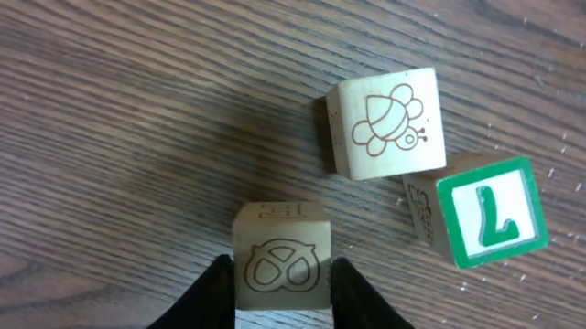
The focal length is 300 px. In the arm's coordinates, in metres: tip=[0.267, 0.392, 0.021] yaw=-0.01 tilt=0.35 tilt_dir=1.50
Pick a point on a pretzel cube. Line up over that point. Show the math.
Pretzel cube: at (281, 263)
Going straight down, the gripper lands at: (289, 271)
Error right in the image: about -0.002 m
Error up in the image: about 0.007 m
Image right, in the arm's axes = (cos(yaw), sin(yaw)) = (cos(-0.01), sin(-0.01)) = (1.000, -0.010)
Image up, in the arm's axes = (-sin(yaw), cos(yaw)) = (0.010, 1.000)
Move = error right * image right + error up * image up = -0.002 * (1.000, -0.010) + 0.007 * (0.010, 1.000) = (-0.002, 0.007) m
New position = tip + move = (0.267, 0.392) + (-0.002, 0.007) = (0.265, 0.399) m
Length of the move = sqrt((-0.002)^2 + 0.007^2) = 0.007 m
Lined up already (within 0.02 m)? 0.007 < 0.02, so yes
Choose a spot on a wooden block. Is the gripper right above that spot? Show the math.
Wooden block: at (417, 157)
Going straight down, the gripper lands at: (289, 271)
Error right in the image: about 0.038 m
Error up in the image: about 0.037 m
Image right, in the arm's axes = (cos(yaw), sin(yaw)) = (cos(-0.01), sin(-0.01)) = (1.000, -0.010)
Image up, in the arm's axes = (-sin(yaw), cos(yaw)) = (0.010, 1.000)
Move = error right * image right + error up * image up = 0.038 * (1.000, -0.010) + 0.037 * (0.010, 1.000) = (0.038, 0.037) m
New position = tip + move = (0.267, 0.392) + (0.038, 0.037) = (0.305, 0.429) m
Length of the move = sqrt(0.038^2 + 0.037^2) = 0.053 m
Lined up (within 0.02 m)? 0.053 >= 0.02, so no
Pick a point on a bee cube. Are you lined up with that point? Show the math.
Bee cube: at (386, 123)
Going straight down, the gripper lands at: (289, 271)
Error right in the image: about 0.029 m
Error up in the image: about 0.047 m
Image right, in the arm's axes = (cos(yaw), sin(yaw)) = (cos(-0.01), sin(-0.01)) = (1.000, -0.010)
Image up, in the arm's axes = (-sin(yaw), cos(yaw)) = (0.010, 1.000)
Move = error right * image right + error up * image up = 0.029 * (1.000, -0.010) + 0.047 * (0.010, 1.000) = (0.029, 0.047) m
New position = tip + move = (0.267, 0.392) + (0.029, 0.047) = (0.296, 0.439) m
Length of the move = sqrt(0.029^2 + 0.047^2) = 0.055 m
Lined up (within 0.02 m)? 0.055 >= 0.02, so no
